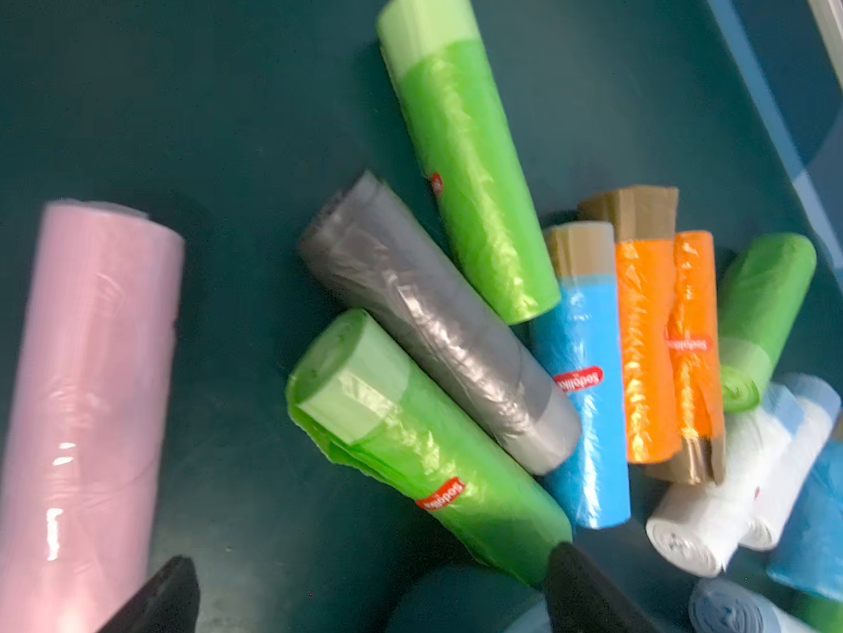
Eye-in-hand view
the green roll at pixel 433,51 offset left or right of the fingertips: right by 1 inch
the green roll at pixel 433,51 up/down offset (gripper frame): up by 4 inches
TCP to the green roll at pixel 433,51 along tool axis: 6 inches
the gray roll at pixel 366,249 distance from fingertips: 4 inches
